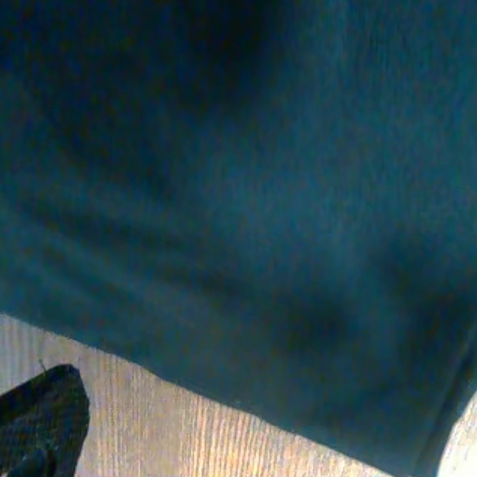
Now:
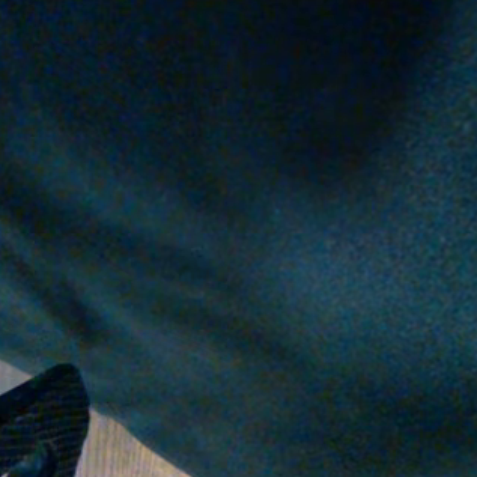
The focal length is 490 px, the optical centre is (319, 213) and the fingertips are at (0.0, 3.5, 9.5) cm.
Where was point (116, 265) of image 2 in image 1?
[123, 250]
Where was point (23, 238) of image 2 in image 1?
[60, 241]
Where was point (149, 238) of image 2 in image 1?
[139, 227]
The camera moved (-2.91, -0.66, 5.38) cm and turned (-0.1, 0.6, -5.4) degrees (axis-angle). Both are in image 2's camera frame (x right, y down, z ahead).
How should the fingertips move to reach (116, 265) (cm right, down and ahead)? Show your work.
Match in image 1: (123, 250)
Lens distortion: small
Corrected for the turn = (123, 250) rotated by (0.1, -0.6, 5.4) degrees = (114, 230)
Disparity in y = 230 - 265 = -35 px
Pixels from centre = 230 - 213 = 17 px
Depth = (focal length * move down - pixels from centre * move ahead) / disparity = (490 * (-0.66) - 17 * 5.38) / (-35) = (-323.4 - 91.46) / (-35) = -414.86 / (-35) = 11.9 cm
Right of the camera = (x - centre x) * depth / focal length = (116 - 319) * 11.9 / 490 = -4.9 cm
Down from the camera = (y - centre y) * depth / focal length = (265 - 213) * 11.9 / 490 = 1.3 cm
From the fingertips = (right, down, depth) - fingertips = (-4.9, 1.3, 11.9) - (0.0, 3.5, 9.5) = (-4.9, -2.2, 2.4) cm
If I closed now, would that point be between the fingertips? no
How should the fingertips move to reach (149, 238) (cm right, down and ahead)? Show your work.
Match in image 1: (139, 227)
Lens distortion: small
Corrected for the turn = (139, 227) rotated by (0.1, -0.6, 5.4) degrees = (133, 209)
Disparity in y = 209 - 238 = -29 px
Pixels from centre = 209 - 213 = -4 px
Depth = (focal length * move down - pixels from centre * move ahead) / disparity = (490 * (-0.66) - (-4) * 5.38) / (-29) = (-323.4 - (-21.52)) / (-29) = -301.88 / (-29) = 10.4 cm
Right of the camera = (x - centre x) * depth / focal length = (149 - 319) * 10.4 / 490 = -3.6 cm
Down from the camera = (y - centre y) * depth / focal length = (238 - 213) * 10.4 / 490 = 0.5 cm
From the fingertips = (right, down, depth) - fingertips = (-3.6, 0.5, 10.4) - (0.0, 3.5, 9.5) = (-3.6, -3.0, 0.9) cm
If I closed now, would that point be between the fingertips? no
